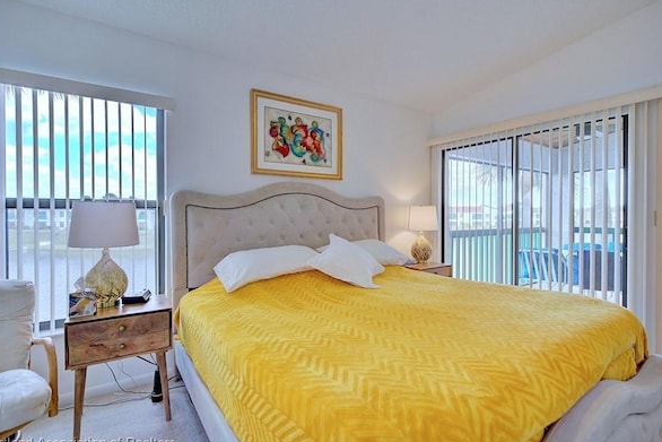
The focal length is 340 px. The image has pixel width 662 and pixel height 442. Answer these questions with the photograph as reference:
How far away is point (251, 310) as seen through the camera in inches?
68.4

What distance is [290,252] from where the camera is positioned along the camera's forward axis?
2439mm

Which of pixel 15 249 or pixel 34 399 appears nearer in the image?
pixel 34 399

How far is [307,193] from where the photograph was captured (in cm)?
304

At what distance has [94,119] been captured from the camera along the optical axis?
224 centimetres

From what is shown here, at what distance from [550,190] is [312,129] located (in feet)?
7.33

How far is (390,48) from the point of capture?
2755 mm

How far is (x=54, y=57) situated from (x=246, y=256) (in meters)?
1.71

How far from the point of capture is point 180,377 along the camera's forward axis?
8.08 ft

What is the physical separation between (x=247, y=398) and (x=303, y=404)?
0.30 meters

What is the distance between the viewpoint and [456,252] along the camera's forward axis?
3.93 meters

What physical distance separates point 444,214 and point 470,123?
106 centimetres

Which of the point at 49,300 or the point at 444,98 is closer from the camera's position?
the point at 49,300

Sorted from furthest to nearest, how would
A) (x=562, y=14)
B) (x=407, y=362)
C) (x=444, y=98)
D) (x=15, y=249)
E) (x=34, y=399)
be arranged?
(x=444, y=98), (x=562, y=14), (x=15, y=249), (x=34, y=399), (x=407, y=362)

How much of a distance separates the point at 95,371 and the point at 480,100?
4.15 m

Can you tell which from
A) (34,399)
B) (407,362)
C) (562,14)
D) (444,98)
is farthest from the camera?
(444,98)

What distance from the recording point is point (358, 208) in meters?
3.34

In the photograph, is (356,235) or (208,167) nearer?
(208,167)

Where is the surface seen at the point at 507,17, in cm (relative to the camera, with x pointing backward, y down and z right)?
(-251, -152, 132)

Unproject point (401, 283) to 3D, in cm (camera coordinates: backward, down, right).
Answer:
(-239, 43, 50)

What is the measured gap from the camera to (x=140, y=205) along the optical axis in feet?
7.92

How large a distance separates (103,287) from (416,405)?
1.87m

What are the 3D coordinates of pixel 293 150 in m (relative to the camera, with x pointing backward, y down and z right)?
(-3.04, -0.63, -0.34)
